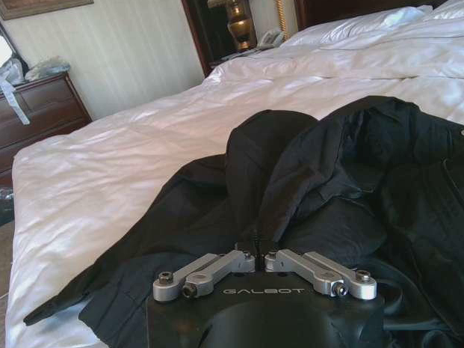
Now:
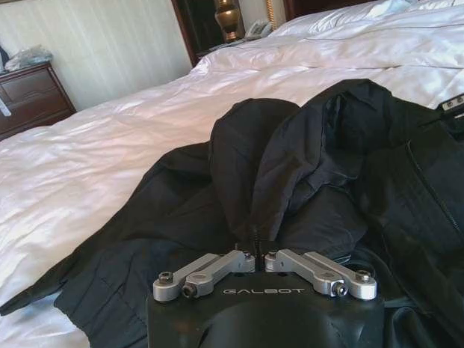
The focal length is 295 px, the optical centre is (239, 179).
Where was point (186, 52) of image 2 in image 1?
[198, 62]
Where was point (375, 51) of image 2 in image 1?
[390, 61]
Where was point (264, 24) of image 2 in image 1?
[276, 33]
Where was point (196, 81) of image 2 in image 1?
[209, 91]
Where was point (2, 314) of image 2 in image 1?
[27, 324]
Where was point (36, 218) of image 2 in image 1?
[57, 228]
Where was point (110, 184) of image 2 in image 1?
[129, 194]
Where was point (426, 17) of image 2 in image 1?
[442, 27]
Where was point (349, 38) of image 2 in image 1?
[363, 48]
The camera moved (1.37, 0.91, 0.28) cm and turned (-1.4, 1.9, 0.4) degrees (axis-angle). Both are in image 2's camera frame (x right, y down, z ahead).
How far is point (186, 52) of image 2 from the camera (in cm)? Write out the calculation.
Same point in image 1: (198, 62)
Lens distortion: small
Corrected for the turn = (198, 62) rotated by (1.4, -1.9, -0.4) degrees = (187, 53)
Parallax in x = 187 − 186 = 1 px, too small to triangulate
Depth ≈ 376.1 cm
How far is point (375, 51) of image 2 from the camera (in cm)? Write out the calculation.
Same point in image 1: (390, 61)
Lens distortion: small
Corrected for the turn = (390, 61) rotated by (1.4, -1.9, -0.4) degrees = (378, 54)
Parallax in x = 378 − 375 = 3 px, too small to triangulate
Depth ≈ 89.0 cm
